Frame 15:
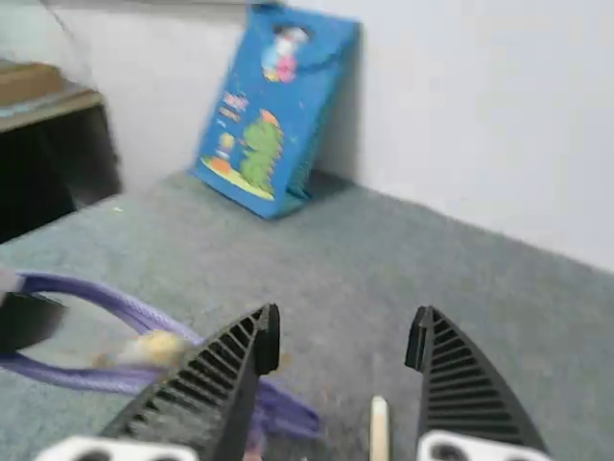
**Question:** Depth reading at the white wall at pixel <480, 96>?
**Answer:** The white wall at pixel <480, 96> sits about 460 mm away.

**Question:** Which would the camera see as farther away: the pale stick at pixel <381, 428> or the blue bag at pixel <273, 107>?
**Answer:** It would be the blue bag.

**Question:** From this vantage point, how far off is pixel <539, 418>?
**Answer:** Roughly 323 mm.

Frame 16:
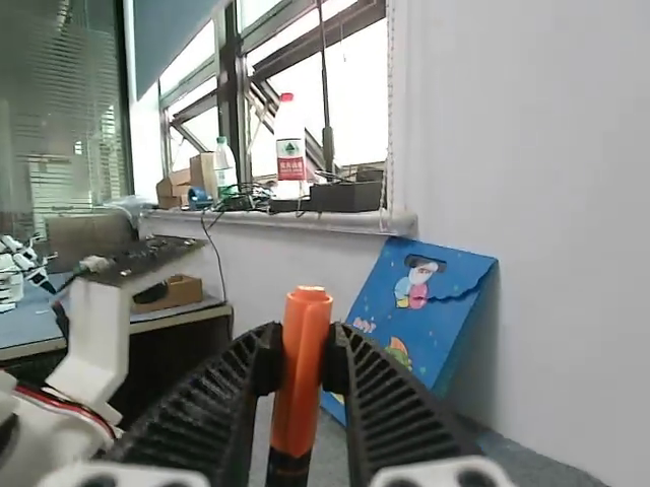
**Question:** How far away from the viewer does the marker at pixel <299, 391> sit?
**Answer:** 118 mm from the camera.

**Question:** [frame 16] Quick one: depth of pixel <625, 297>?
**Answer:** The camera is 446 mm from pixel <625, 297>.

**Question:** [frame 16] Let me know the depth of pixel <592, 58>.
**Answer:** It's about 462 mm away.

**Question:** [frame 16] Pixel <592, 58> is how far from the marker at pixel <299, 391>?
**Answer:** That's roughly 491 mm.

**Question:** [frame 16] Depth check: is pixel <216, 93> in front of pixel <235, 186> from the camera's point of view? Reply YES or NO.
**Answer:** NO.

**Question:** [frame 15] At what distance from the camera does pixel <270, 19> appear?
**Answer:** Around 593 mm.

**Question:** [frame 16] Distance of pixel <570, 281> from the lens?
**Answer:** The depth is 489 mm.

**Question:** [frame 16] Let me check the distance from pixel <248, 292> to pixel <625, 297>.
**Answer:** Estimated: 853 mm.

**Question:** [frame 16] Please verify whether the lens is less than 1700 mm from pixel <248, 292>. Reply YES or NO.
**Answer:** YES.

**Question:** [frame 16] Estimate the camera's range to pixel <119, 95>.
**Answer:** The depth is 2451 mm.

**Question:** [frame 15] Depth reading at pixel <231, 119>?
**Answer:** The depth is 612 mm.

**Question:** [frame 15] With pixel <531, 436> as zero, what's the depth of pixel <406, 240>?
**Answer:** It's 433 mm deeper.

